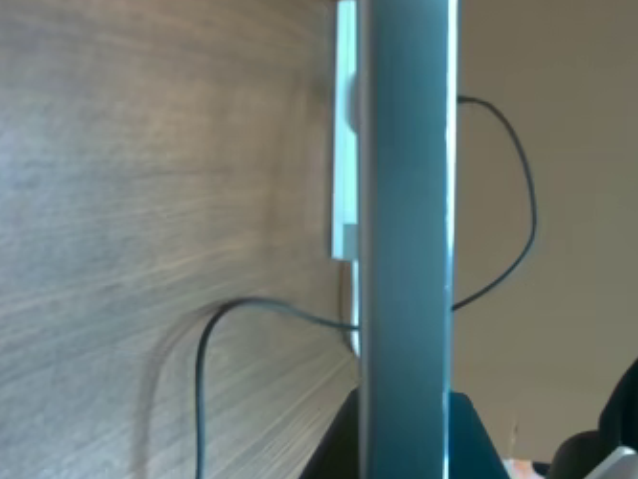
[request] Does pixel (236, 171) appear closer to the camera than pixel (94, 468) in this picture?
[reply] No.
[request] Which is at less depth: pixel (159, 110) or pixel (209, 319)?
[reply] Pixel (159, 110).
[request] Pixel (175, 188) is how far from pixel (236, 171)?
[reply] Approximately 5.5 centimetres.
[request] distance from camera to pixel (175, 188)?
[reply] Approximately 31.1 centimetres.
[request] Camera distance of pixel (211, 474)?
[reply] Approximately 36.2 centimetres.
[request] Tell me the distance from the camera to pixel (271, 10).
[reply] Approximately 37.6 centimetres.
[request] I need the actual distance from pixel (159, 110) to pixel (94, 468), not the on-screen one.
[reply] Approximately 15.6 centimetres.
